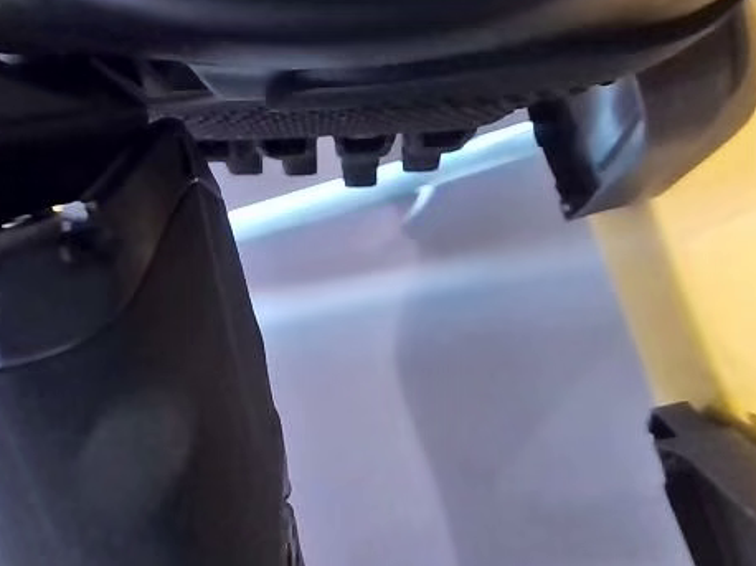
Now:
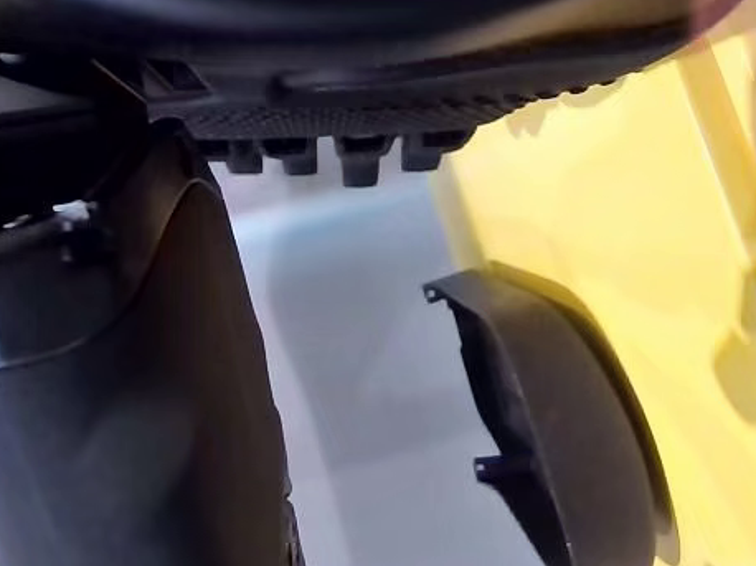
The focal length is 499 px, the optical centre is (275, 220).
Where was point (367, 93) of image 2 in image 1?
on the gripper
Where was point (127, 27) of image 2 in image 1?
on the gripper
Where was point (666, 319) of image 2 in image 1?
out of view
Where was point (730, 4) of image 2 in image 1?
on the gripper
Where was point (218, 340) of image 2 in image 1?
on the gripper
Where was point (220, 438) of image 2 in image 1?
on the gripper
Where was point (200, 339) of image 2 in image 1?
on the gripper
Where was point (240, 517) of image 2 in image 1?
on the gripper
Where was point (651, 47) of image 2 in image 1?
on the gripper
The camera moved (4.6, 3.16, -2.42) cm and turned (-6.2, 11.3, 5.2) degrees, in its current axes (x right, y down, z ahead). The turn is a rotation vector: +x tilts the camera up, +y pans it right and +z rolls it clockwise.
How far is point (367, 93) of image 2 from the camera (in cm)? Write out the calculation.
Match in image 1: it moves with the camera, so can't triangulate
Depth by eye: about 7.1 cm
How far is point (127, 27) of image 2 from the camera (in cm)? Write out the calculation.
Match in image 1: it moves with the camera, so can't triangulate
Depth by eye: about 5.8 cm
